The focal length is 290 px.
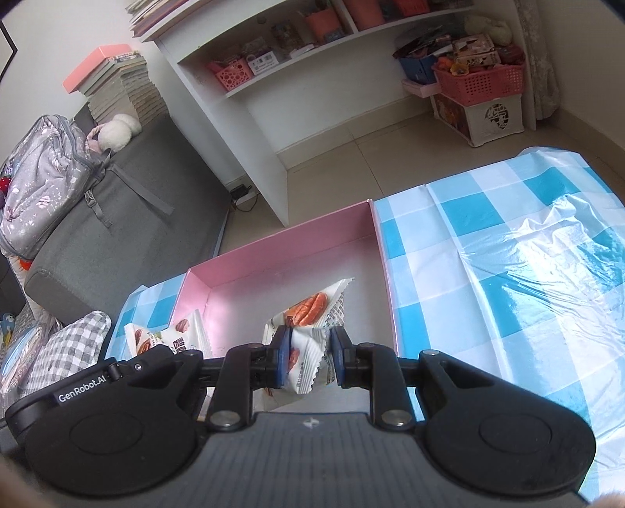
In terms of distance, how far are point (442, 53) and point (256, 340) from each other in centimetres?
101.1

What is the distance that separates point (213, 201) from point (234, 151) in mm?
343

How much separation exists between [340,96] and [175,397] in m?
1.239

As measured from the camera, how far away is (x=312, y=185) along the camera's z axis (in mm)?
1087

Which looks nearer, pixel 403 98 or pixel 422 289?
pixel 422 289

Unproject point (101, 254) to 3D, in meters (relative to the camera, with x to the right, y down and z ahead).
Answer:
(-0.467, -0.027, 0.534)

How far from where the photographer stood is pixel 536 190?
24.6 centimetres

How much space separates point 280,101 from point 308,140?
21.5 cm

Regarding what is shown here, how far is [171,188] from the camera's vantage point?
847 mm

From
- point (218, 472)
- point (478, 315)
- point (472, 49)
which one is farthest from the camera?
point (472, 49)

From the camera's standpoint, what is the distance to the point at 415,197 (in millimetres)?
325

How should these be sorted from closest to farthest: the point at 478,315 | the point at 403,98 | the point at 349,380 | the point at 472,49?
the point at 349,380, the point at 478,315, the point at 472,49, the point at 403,98

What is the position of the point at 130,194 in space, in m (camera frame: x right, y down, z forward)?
(-0.482, -0.193, 0.661)

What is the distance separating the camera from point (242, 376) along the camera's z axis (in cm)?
7.6

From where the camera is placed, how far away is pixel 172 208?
755 millimetres

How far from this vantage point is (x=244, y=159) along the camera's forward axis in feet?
2.648

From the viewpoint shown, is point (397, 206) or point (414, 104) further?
point (414, 104)

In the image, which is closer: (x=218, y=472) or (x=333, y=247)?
(x=218, y=472)

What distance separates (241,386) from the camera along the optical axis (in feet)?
0.234

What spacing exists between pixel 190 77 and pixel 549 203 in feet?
2.710

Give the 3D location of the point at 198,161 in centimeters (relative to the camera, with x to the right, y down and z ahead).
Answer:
(-44.2, -41.5, 104.7)

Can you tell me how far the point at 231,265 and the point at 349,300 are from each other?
16.4 centimetres

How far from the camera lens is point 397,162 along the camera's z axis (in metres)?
0.952
